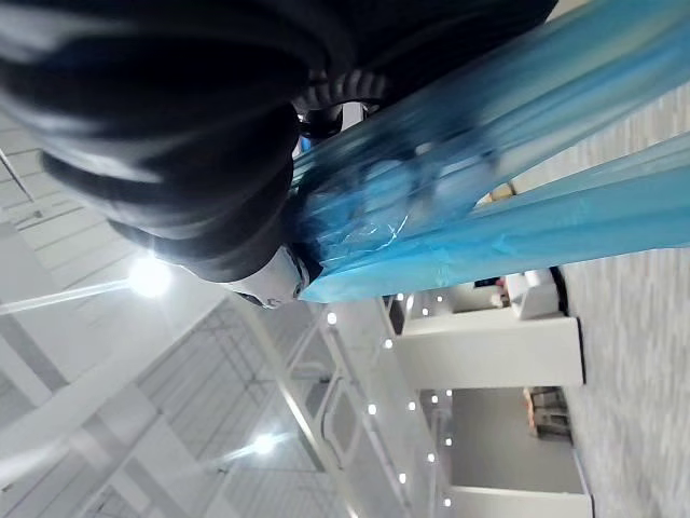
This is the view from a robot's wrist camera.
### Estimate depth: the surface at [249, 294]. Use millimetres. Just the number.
80

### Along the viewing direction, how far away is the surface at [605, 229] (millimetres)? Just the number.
68

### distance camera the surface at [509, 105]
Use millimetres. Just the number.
61

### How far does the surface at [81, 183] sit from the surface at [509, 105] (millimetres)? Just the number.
72

